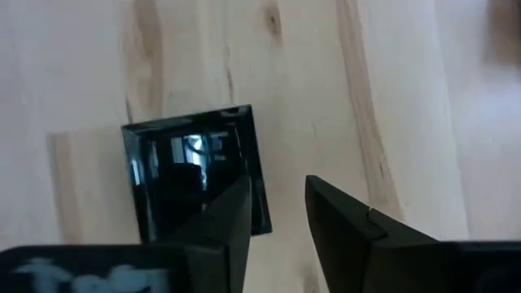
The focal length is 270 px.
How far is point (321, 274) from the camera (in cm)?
14.4
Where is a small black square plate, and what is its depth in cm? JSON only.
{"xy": [192, 151], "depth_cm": 12.7}
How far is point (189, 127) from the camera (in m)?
0.126
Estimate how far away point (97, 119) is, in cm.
14.0
